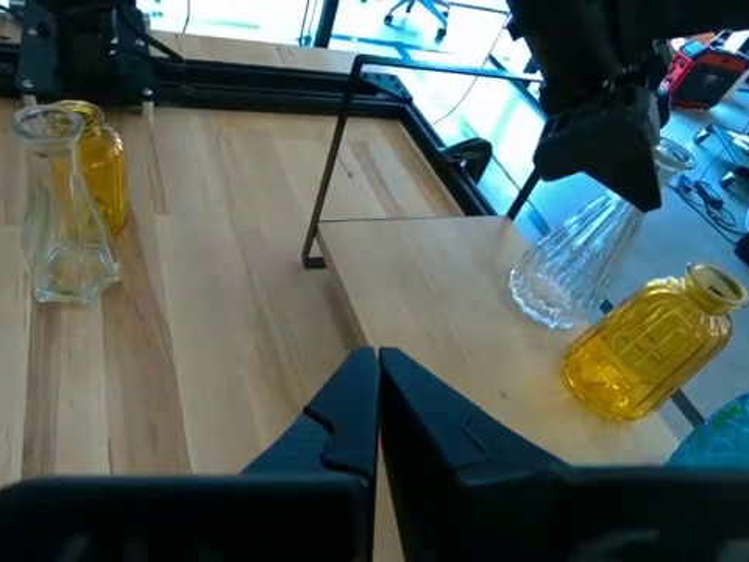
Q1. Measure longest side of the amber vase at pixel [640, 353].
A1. 0.115 m

